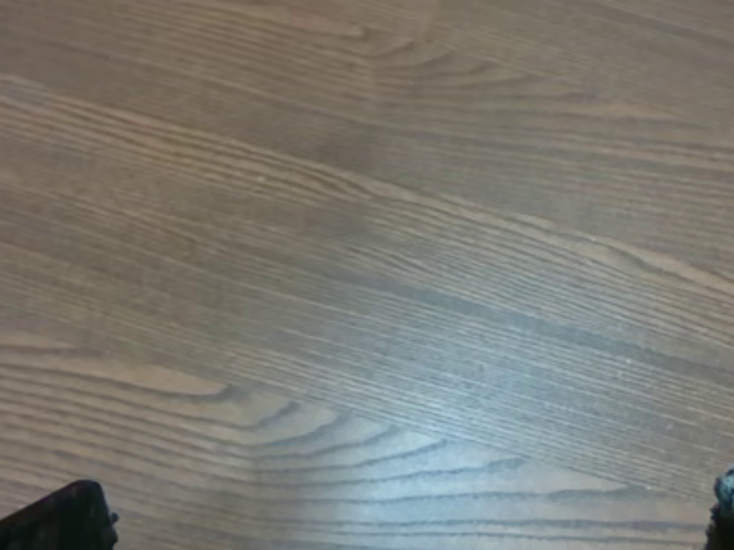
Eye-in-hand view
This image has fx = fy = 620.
<question>please estimate depth for pixel column 659, row 95</question>
<answer>0.472 metres</answer>
<question>Work out how far pixel column 220, row 376 is from the camera's viewpoint.</question>
<answer>0.376 metres</answer>
<question>Estimate the camera's range to pixel column 727, row 165.</question>
<answer>0.453 metres</answer>
<question>If I'm looking through this camera, how far away is pixel column 201, row 54?</question>
<answer>0.457 metres</answer>
<question>Estimate how far from the lens pixel column 48, row 25 is.</question>
<answer>0.457 metres</answer>
<question>Pixel column 112, row 135: more than 0.2 metres from the lens or not? Yes or no?</question>
<answer>yes</answer>
<question>Quick one: depth of pixel column 220, row 107?</question>
<answer>0.442 metres</answer>
<question>Distance from pixel column 48, row 25 to pixel column 727, row 165?</question>
<answer>0.508 metres</answer>
